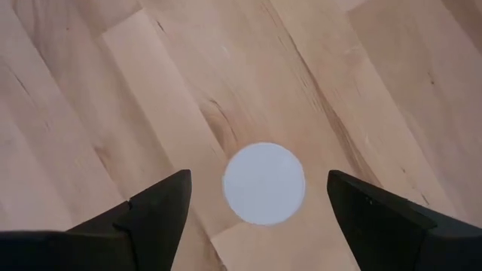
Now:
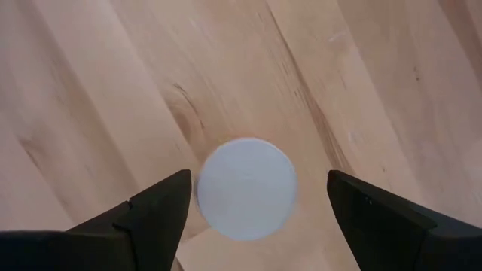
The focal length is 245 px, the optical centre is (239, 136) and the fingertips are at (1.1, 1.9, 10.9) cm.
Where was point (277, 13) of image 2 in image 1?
[294, 35]
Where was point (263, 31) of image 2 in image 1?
[283, 51]
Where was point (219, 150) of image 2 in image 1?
[240, 153]
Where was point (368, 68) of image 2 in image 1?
[382, 76]
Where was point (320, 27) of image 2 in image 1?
[334, 43]
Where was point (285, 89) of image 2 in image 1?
[304, 100]
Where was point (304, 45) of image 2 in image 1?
[320, 60]
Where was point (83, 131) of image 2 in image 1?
[139, 139]
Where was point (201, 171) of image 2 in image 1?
[226, 171]
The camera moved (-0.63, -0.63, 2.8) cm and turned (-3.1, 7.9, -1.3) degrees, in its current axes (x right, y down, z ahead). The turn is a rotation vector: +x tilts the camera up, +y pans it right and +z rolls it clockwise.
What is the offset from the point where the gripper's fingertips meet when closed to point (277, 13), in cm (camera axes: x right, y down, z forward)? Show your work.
Same point in image 1: (294, 35)
Lens distortion: small
With the camera's turn undone = (294, 35) rotated by (3.1, -7.9, 1.3) degrees = (263, 22)
Parallax in x = 263 - 277 = -14 px
Pixels from centre = 263 - 239 = 24 px
Depth = (focal length * move right - pixels from centre * move ahead) / parallax = (245 * (-0.63) - 24 * 2.8) / (-14) = (-154.35 - 67.2) / (-14) = -221.55 / (-14) = 15.8 cm
Right of the camera = (x - centre x) * depth / focal length = (277 - 239) * 15.8 / 245 = 2.5 cm
Down from the camera = (y - centre y) * depth / focal length = (13 - 136) * 15.8 / 245 = -7.9 cm
From the fingertips = (right, down, depth) - fingertips = (2.5, -7.9, 15.8) - (1.1, 1.9, 10.9) = (1.4, -9.8, 4.9) cm
Between the fingers? no
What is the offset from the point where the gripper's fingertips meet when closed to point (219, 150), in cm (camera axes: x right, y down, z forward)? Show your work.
Same point in image 1: (240, 153)
Lens distortion: small, but the shift is too small to rely on once the turn is undone
Depth by eye: about 10.5 cm
Right of the camera = (x - centre x) * depth / focal length = (219 - 239) * 10.5 / 245 = -0.9 cm
Down from the camera = (y - centre y) * depth / focal length = (150 - 136) * 10.5 / 245 = 0.6 cm
From the fingertips = (right, down, depth) - fingertips = (-0.9, 0.6, 10.5) - (1.1, 1.9, 10.9) = (-2.0, -1.3, -0.4) cm
Between the fingers? maybe
